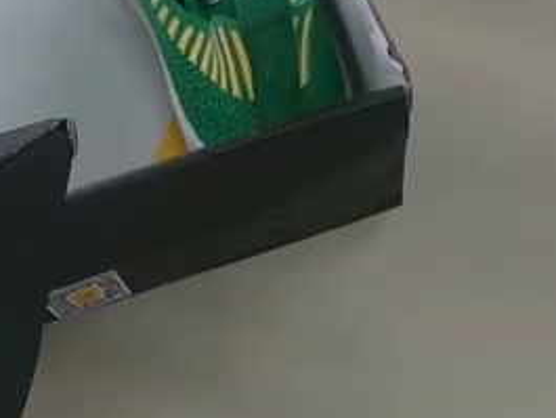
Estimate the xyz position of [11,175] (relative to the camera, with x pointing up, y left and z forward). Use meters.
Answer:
(0.003, 0.026, 0.082)

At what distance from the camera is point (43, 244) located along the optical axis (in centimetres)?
9.2

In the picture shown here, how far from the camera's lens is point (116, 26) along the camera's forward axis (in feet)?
0.94

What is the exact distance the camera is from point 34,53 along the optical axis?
28.1 cm

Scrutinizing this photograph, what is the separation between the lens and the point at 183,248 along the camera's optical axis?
23.3cm

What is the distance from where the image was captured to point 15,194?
8.3cm

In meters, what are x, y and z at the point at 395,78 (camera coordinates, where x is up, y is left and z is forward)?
(0.031, -0.028, 0.198)

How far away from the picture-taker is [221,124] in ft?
0.81

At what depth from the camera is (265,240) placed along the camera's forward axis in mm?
246

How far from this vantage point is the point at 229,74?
24.9cm

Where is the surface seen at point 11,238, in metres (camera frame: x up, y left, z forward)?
(-0.003, 0.026, 0.082)

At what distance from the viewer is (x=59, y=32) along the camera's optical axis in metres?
0.28

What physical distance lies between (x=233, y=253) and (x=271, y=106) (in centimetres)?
4.4
